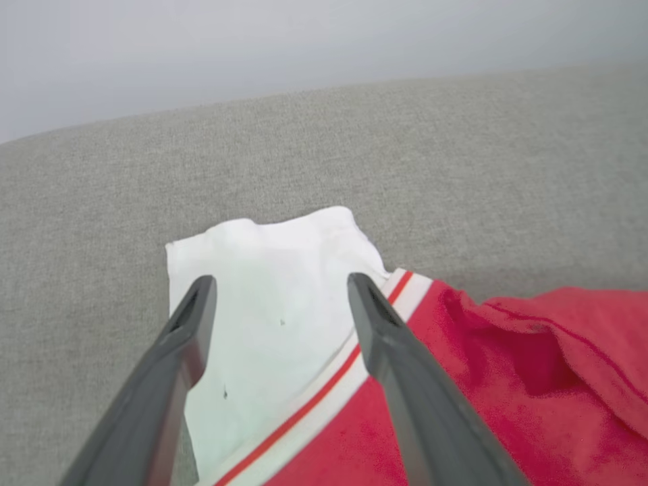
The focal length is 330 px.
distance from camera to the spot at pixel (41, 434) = 15.9 cm
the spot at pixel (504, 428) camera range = 17.2 cm
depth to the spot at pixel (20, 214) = 21.7 cm
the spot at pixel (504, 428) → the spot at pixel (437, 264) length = 8.8 cm
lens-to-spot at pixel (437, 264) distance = 20.6 cm
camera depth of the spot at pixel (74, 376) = 17.1 cm
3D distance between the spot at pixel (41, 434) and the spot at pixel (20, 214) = 15.5 cm
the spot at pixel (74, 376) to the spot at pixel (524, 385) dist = 24.2 cm
